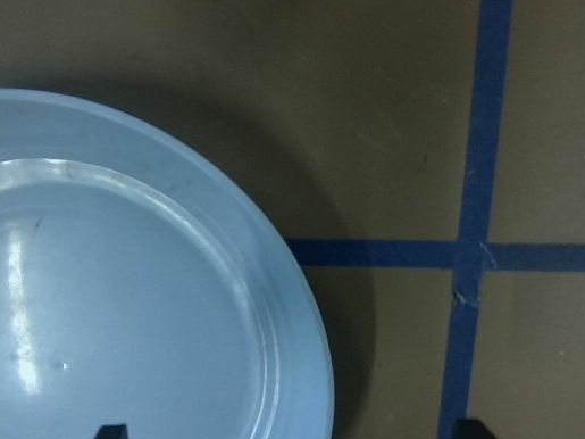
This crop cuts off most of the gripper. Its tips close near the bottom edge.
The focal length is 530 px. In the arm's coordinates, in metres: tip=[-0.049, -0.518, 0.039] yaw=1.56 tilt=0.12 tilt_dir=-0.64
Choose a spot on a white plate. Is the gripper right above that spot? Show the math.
White plate: at (82, 280)
Where the gripper would land: (287, 396)
Error right in the image ≈ -0.074 m
Error up in the image ≈ 0.040 m
Image right, in the arm's axes = (cos(yaw), sin(yaw)) = (cos(1.56), sin(1.56)) = (0.011, 1.000)
Image up, in the arm's axes = (-sin(yaw), cos(yaw)) = (-1.000, 0.011)
Move = error right · image right + error up · image up = -0.074 · (0.011, 1.000) + 0.040 · (-1.000, 0.011) = (-0.041, -0.074) m
Goal = tip + move = (-0.049, -0.518) + (-0.041, -0.074) = (-0.090, -0.592) m
Length of the move = √((-0.041)² + (-0.074)²) = 0.085 m
Lined up (within 0.02 m)? 0.085 ≥ 0.02, so no
